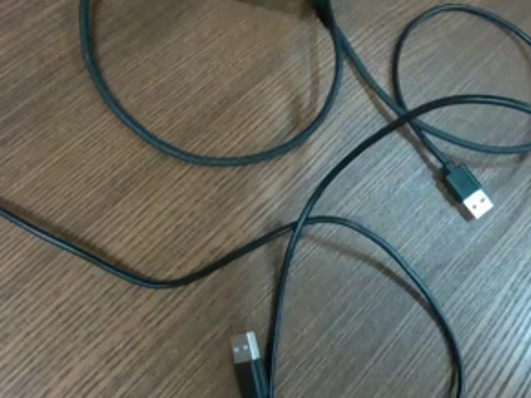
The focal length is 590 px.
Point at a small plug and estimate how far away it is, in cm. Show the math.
Pixel: (464, 183)
Endpoints: (447, 165), (485, 214)
Size in the image = sqrt((485 - 447)**2 + (214 - 165)**2) = 62 px
Physical size ~ 3.4 cm
Depth = focal length * physical size / size in the image = 590 * 3.4 / 62 = 32.4 cm
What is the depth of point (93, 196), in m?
0.258
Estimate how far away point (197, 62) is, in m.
0.291
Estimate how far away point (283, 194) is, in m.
0.291
